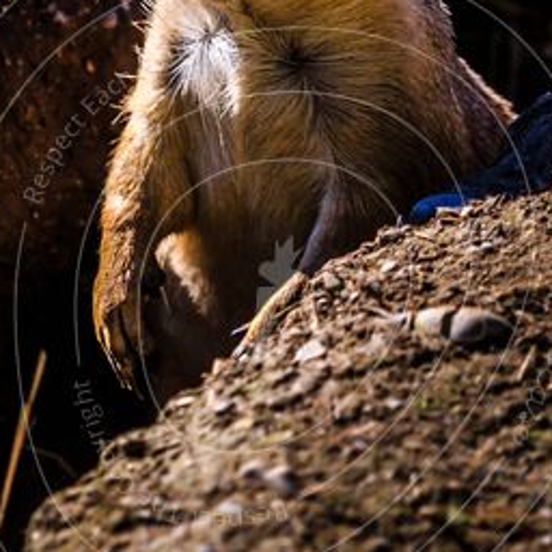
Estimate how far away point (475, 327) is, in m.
3.838
